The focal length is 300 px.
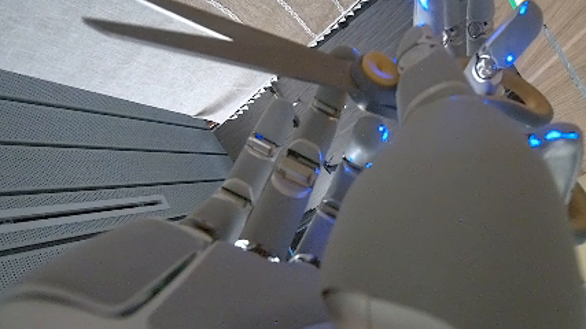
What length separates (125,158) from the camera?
1740 mm

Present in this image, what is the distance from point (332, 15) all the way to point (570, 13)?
2.193 feet

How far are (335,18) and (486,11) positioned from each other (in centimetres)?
86.6

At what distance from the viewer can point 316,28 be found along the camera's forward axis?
3.194 feet

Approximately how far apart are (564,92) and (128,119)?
1962 millimetres

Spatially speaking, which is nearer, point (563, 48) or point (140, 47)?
point (563, 48)

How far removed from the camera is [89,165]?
5.159 feet

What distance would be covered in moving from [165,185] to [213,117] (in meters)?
0.85

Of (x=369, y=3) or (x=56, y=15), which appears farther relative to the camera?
(x=369, y=3)

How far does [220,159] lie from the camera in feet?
7.64

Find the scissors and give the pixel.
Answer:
[316,56]

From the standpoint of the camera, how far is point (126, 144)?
5.897 ft

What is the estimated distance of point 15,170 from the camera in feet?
4.40

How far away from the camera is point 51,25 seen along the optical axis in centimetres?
64.7

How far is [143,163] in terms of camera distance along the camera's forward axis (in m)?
1.80

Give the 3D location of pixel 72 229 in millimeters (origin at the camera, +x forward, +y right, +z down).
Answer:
(1359, -838, 243)

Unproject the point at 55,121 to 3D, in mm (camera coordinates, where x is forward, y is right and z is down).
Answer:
(1574, -1009, -163)

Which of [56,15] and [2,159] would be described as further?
[2,159]
